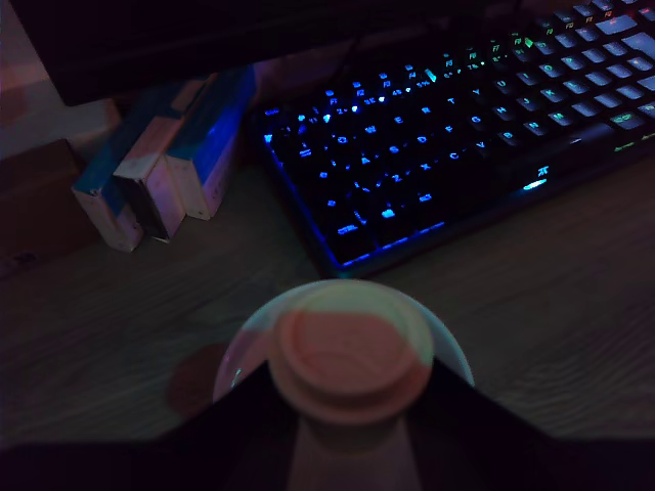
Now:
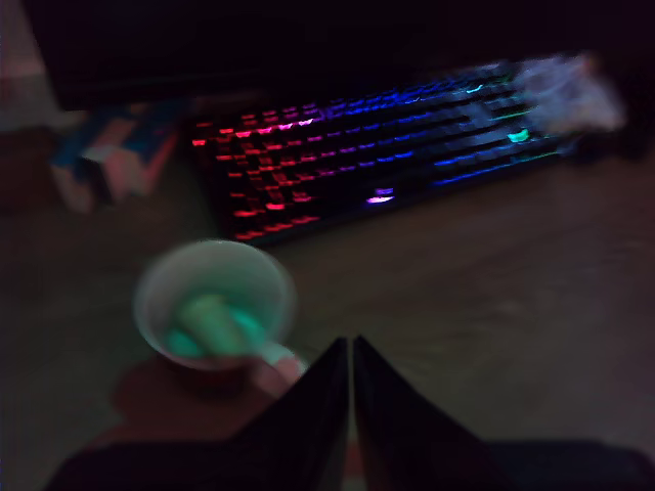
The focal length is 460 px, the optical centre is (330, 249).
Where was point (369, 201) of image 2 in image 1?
[518, 189]
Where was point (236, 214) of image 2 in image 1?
[330, 230]
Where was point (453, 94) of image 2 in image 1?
[612, 23]
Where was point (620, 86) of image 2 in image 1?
out of view
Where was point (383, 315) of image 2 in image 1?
[567, 364]
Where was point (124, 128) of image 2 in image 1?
[168, 129]
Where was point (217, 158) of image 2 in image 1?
[295, 155]
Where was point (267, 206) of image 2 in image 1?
[371, 214]
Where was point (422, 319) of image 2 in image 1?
[630, 365]
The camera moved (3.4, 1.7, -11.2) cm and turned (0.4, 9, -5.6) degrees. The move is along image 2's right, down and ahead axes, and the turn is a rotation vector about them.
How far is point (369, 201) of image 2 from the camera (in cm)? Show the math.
In image 1: (518, 189)
Lens distortion: small
With the camera's turn undone = (518, 189) rotated by (-0.4, -9, 5.6) degrees = (443, 209)
Disparity in x = 443 − 369 = 74 px
Pixels from centre = 443 − 330 = 113 px
Depth = (focal length × move right − pixels from centre × move ahead) / disparity = (460 × 3.4 − 113 × (-11.2)) / 74 = (1564 − (-1265.6)) / 74 = 2829.6 / 74 = 38.2 cm
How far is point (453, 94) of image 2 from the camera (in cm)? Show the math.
In image 1: (612, 23)
Lens distortion: small
With the camera's turn undone = (612, 23) rotated by (-0.4, -9, 5.6) degrees = (538, 68)
Disparity in x = 538 − 453 = 85 px
Pixels from centre = 538 − 330 = 208 px
Depth = (focal length × move right − pixels from centre × move ahead) / disparity = (460 × 3.4 − 208 × (-11.2)) / 85 = (1564 − (-2329.6)) / 85 = 3893.6 / 85 = 45.8 cm
